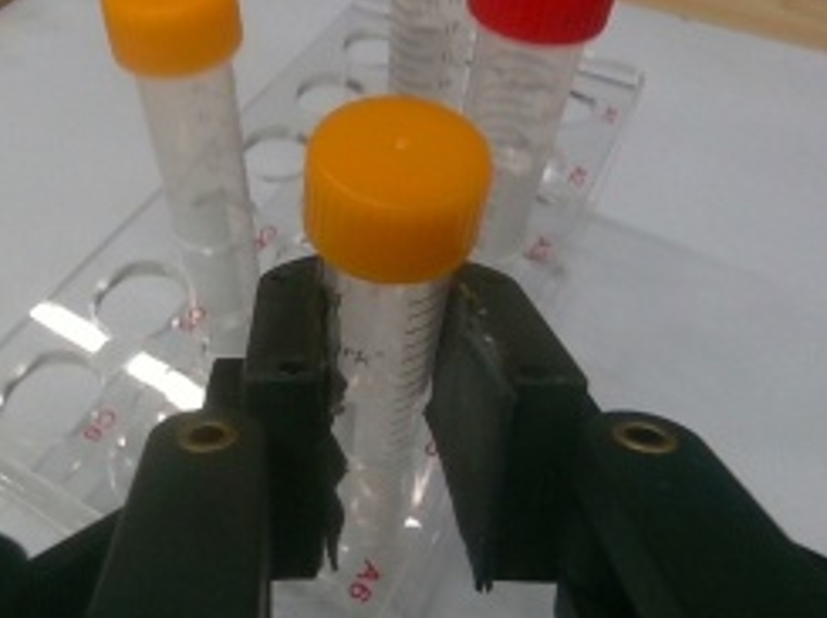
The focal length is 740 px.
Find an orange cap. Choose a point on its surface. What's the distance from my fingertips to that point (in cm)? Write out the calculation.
Where the fingertips would meet: pixel (367, 325), depth ≈ 11.2 cm
Orange cap: pixel (396, 153), depth ≈ 6.6 cm
Forward = object depth - fingertip depth = 6.6 - 11.2 = -4.6 cm
Right of the fingertips ≈ -0.1 cm
Down from the fingertips ≈ -1.8 cm
Total distance = √(forward² + right² + down²) = √((-4.6)² + (-0.1)² + (-1.8)²) = 4.9 cm
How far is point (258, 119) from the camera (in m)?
0.172
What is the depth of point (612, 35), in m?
0.317
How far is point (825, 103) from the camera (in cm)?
28.4
